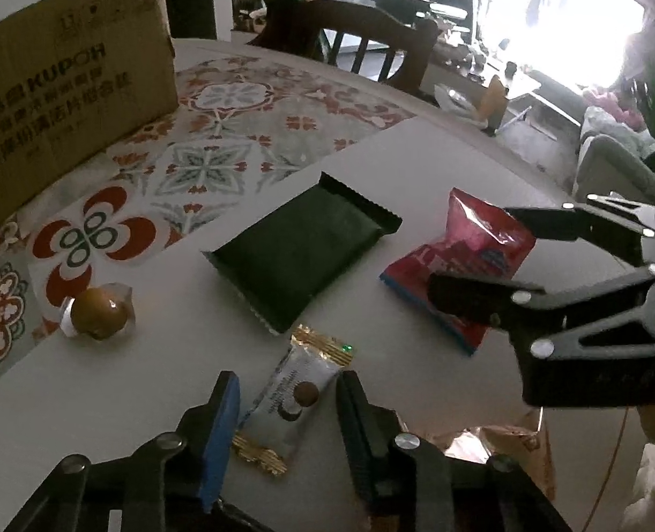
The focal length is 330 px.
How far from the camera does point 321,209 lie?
0.551 ft

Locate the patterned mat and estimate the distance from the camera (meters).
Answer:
(210, 168), 0.204 meters

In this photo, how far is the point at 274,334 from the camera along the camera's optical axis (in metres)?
0.134

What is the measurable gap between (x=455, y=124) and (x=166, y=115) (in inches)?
10.72

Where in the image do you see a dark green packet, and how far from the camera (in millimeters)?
(302,254), 149 millimeters

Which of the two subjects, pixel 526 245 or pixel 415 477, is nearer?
pixel 415 477

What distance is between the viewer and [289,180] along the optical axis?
0.658ft

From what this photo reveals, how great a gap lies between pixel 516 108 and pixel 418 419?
2.881 metres

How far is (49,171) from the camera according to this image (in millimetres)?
182

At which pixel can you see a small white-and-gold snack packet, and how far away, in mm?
[296,398], 113 mm

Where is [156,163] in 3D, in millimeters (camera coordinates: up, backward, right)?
(77, -207, -120)

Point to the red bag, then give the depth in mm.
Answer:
[462,254], 150 mm

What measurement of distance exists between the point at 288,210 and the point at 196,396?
9.9cm

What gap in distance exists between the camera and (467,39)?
177.9 cm

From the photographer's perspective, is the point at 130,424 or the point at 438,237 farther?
the point at 438,237

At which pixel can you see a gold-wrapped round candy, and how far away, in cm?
[101, 313], 11.6 cm

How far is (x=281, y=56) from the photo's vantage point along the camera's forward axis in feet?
1.210

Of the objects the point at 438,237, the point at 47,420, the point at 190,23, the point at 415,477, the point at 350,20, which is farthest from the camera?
the point at 190,23

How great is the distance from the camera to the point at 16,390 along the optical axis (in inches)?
3.80

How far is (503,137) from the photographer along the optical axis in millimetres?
1899

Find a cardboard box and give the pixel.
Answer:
[34,93]

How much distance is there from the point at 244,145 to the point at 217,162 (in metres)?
0.027

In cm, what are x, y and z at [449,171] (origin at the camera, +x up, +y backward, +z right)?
(7.2, -23.0, 9.3)
